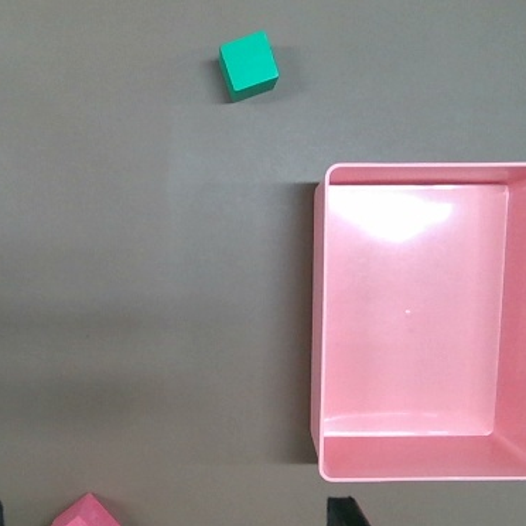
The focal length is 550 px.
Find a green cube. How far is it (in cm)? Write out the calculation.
Location: (248, 58)
Opposite edges: (224, 74), (273, 57)
Apparent size = √((273 − 224)² + (74 − 57)²) = 52 px
Real size ≈ 5.3 cm
Depth = focal length × real size ÷ apparent size = 550 × 5.3 ÷ 52 = 56.1 cm
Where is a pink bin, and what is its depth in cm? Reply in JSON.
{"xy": [440, 290], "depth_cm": 63.4}
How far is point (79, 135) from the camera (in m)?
0.615
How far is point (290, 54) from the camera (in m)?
0.600
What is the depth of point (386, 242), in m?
0.627
